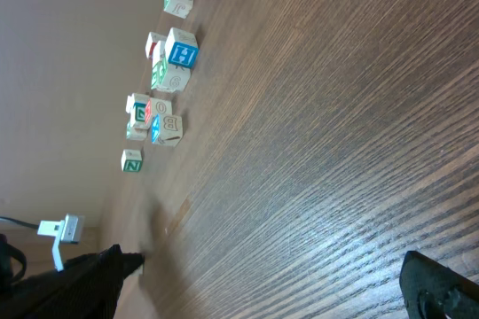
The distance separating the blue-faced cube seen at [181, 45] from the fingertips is 30.4 centimeters.
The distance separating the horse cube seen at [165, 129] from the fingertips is 28.6 centimeters.
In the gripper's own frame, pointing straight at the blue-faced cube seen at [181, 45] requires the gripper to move up.
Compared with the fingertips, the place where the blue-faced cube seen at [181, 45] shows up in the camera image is higher.
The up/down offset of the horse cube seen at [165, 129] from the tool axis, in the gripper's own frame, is 4.1 centimeters down.
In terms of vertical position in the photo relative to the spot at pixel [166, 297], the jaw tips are further up.
